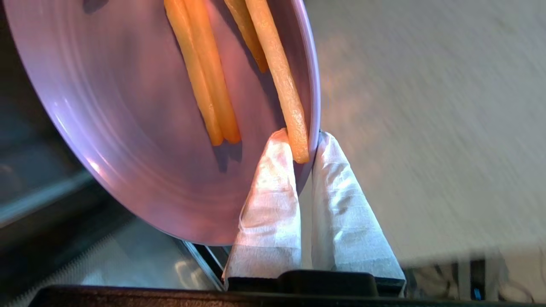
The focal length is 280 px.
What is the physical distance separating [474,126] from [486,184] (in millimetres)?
48

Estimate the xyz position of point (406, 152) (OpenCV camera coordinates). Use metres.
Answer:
(0.105, -0.001, 0.220)

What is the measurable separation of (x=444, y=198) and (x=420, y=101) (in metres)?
0.085

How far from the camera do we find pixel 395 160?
226 mm

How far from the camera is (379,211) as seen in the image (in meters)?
0.255

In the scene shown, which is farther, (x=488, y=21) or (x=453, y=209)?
(x=453, y=209)

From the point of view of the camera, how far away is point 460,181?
21.0 centimetres

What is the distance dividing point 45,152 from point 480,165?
377 mm

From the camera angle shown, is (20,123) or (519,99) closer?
(519,99)

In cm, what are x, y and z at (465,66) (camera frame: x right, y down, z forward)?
(12.4, -5.7, 17.7)

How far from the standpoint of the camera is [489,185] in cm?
20.2

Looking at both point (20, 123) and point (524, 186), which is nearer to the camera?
point (524, 186)

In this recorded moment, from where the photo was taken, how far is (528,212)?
0.199 metres

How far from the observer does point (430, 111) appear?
19.8cm

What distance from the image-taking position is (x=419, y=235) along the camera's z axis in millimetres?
247

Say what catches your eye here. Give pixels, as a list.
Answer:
- plate (140, 140)

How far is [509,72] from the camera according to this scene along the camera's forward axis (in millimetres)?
168
